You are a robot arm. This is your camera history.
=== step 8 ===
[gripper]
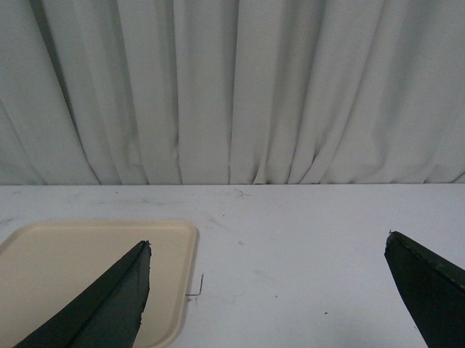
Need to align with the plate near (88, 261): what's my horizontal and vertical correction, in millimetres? left by 227, down by 258
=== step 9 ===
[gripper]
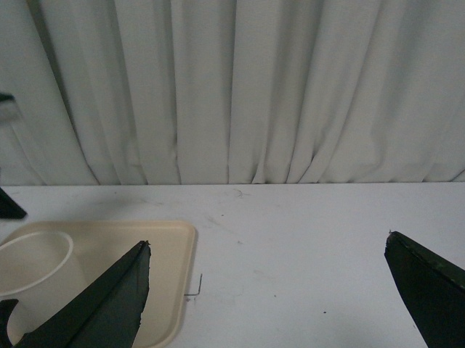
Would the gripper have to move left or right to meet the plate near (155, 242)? left
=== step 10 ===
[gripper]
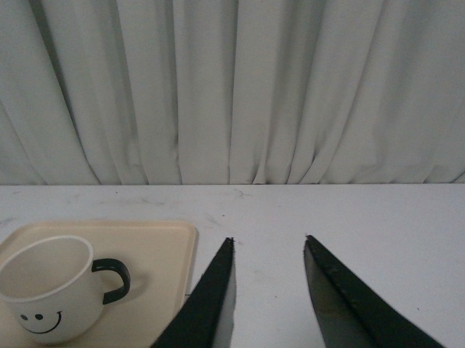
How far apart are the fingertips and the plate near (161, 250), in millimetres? 382
